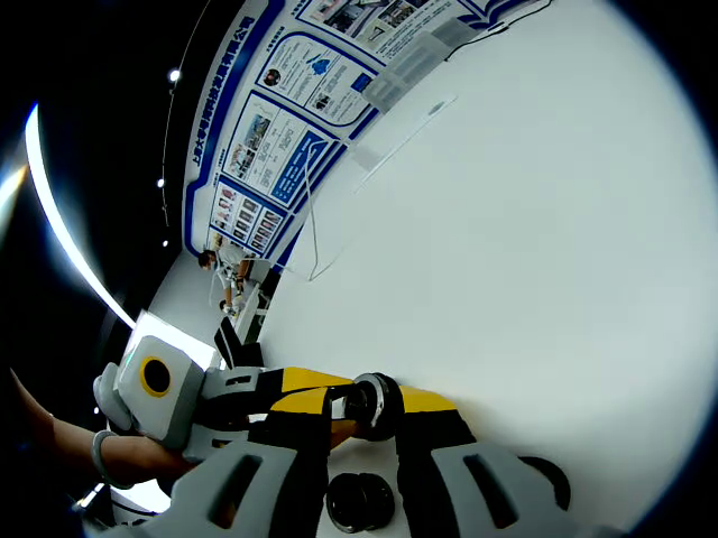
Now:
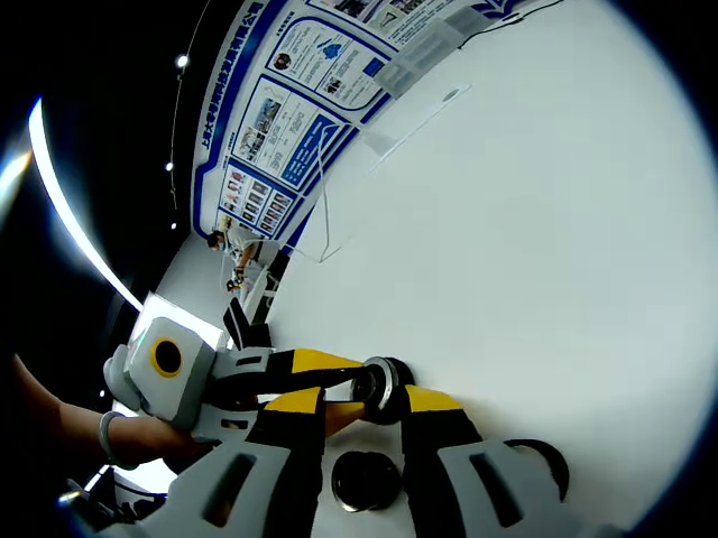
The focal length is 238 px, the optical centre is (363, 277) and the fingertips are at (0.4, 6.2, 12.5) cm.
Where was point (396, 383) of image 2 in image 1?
[388, 398]
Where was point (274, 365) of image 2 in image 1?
[263, 385]
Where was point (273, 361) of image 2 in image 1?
[262, 380]
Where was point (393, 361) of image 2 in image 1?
[383, 377]
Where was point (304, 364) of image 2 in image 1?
[294, 383]
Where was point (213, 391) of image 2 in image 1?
[203, 411]
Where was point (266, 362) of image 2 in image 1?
[255, 381]
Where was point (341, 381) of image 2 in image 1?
[333, 398]
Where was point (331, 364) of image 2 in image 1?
[321, 382]
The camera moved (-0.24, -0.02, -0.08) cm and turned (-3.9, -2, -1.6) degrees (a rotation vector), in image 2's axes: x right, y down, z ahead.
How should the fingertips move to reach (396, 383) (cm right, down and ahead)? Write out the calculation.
Match in image 1: (388, 398)
Lens distortion: small
Corrected for the turn = (388, 398) rotated by (3.9, 2, 1.6) degrees = (392, 379)
Shift in x = 392 − 396 = -4 px, too small to triangulate
Estimated depth ≈ 12.1 cm
Right of the camera ≈ 1.9 cm
Down from the camera ≈ 5.9 cm
From the fingertips = (right, down, depth) − fingertips = (1.9, 5.9, 12.1) − (0.4, 6.2, 12.5) = (1.5, -0.3, -0.4) cm
Between the fingers? yes
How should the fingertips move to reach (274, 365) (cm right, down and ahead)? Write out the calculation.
Match in image 1: (263, 385)
Lens distortion: too large to triangulate
Estimated depth ≈ 14.9 cm
Right of the camera ≈ -6.2 cm
Down from the camera ≈ 6.2 cm
From the fingertips = (right, down, depth) − fingertips = (-6.2, 6.2, 14.9) − (0.4, 6.2, 12.5) = (-6.6, 0.0, 2.4) cm
Between the fingers? no
